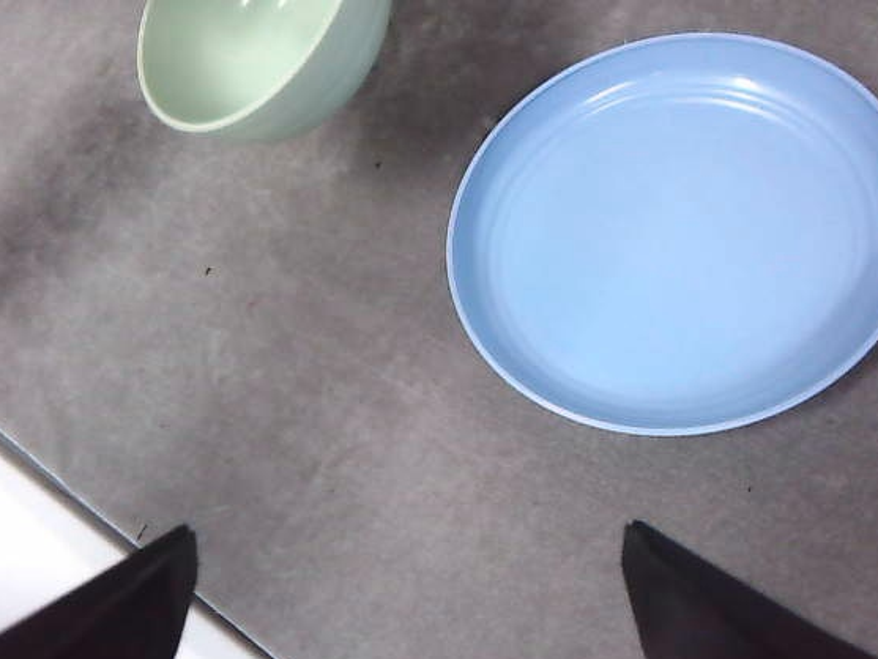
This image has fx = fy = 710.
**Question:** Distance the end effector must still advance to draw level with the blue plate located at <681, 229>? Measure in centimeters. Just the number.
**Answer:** 23.7

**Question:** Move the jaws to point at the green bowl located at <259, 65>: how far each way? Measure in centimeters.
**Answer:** left 8.1, up 8.9

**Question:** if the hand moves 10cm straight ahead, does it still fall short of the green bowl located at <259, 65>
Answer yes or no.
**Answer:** yes

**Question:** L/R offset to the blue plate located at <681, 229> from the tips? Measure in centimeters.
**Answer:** right 12.9

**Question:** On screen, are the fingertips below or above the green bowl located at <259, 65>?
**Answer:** below

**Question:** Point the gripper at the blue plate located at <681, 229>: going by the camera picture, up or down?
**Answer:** up

